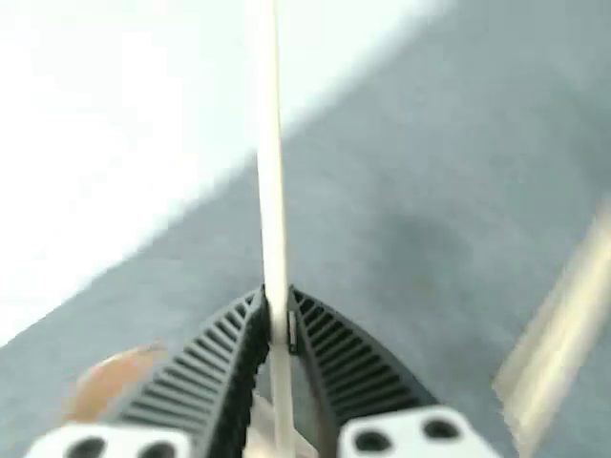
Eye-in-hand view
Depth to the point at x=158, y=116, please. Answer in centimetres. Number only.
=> 44
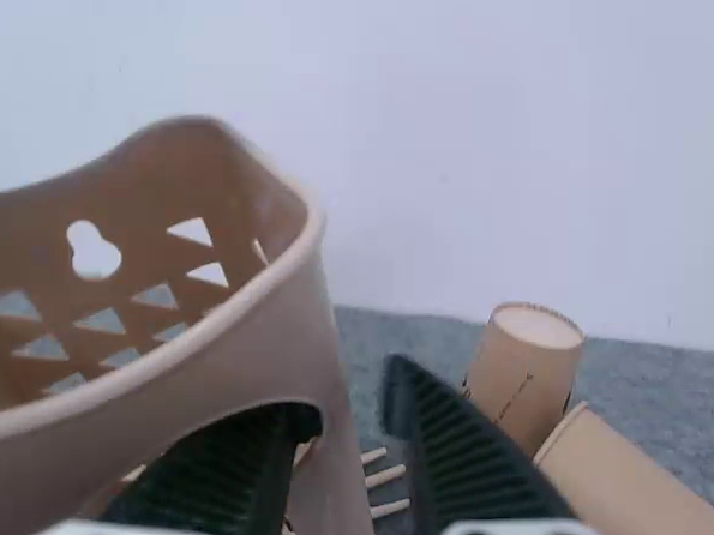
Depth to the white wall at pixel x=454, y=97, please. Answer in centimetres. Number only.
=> 47
